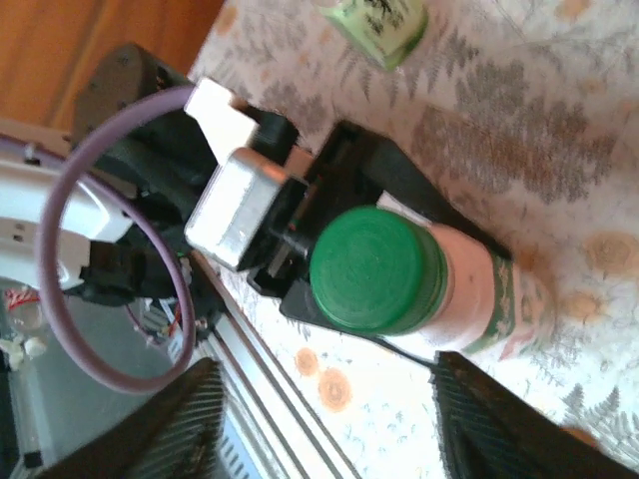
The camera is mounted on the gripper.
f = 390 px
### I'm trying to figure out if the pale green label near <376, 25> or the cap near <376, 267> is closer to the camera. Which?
cap

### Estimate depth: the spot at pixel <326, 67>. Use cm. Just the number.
43.0

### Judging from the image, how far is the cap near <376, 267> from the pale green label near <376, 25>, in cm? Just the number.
25.2

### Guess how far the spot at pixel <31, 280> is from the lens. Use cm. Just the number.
35.5

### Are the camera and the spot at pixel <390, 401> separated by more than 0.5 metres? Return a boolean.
False

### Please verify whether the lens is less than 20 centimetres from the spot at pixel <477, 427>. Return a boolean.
True

